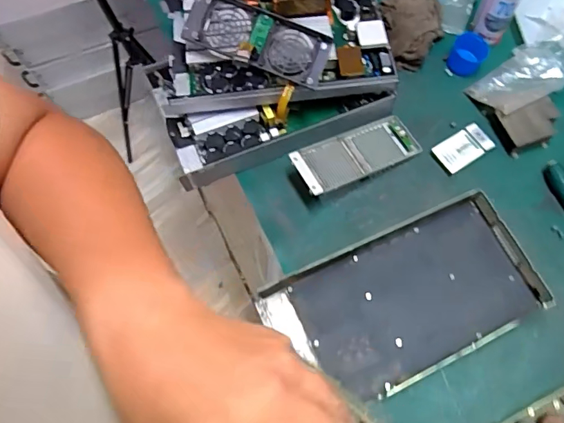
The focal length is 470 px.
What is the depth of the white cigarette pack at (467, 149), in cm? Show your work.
Opposite edges: (439, 164), (487, 134)
Actual span: about 9.8 cm
Span in pixels = sqrt((487 - 439)^2 + (164 - 134)^2) = 57 px
Depth = focal length * actual span / span in pixels = 470 * 9.8 / 57 = 80.8 cm
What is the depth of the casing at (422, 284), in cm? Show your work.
Opposite edges: (301, 356), (517, 243)
Actual span: about 36.5 cm
Span in pixels = sqrt((517 - 301)^2 + (356 - 243)^2) = 244 px
Depth = focal length * actual span / span in pixels = 470 * 36.5 / 244 = 70.3 cm
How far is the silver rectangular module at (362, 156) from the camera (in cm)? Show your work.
Opposite edges: (299, 176), (411, 134)
Actual span: about 20.2 cm
Span in pixels = sqrt((411 - 299)^2 + (176 - 134)^2) = 120 px
Depth = focal length * actual span / span in pixels = 470 * 20.2 / 120 = 79.1 cm
